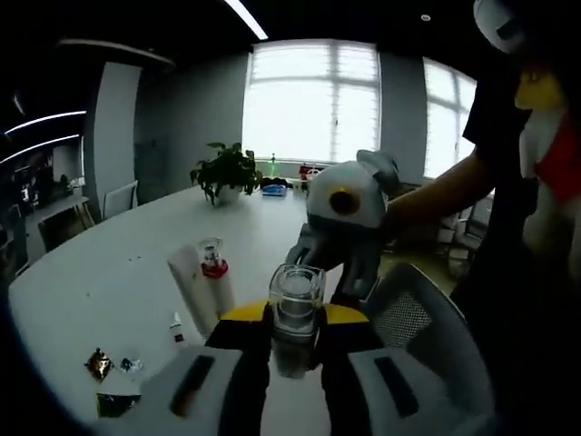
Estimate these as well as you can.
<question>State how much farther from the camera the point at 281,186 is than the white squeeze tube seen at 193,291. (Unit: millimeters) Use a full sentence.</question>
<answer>Subtracting the depth of the white squeeze tube seen at 193,291 from that of the point at 281,186 gives 1048mm.</answer>
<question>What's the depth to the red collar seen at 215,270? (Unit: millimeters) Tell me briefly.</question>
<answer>The depth of the red collar seen at 215,270 is 260mm.</answer>
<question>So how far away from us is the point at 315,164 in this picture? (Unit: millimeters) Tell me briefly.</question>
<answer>The point at 315,164 is at a depth of 2339mm.</answer>
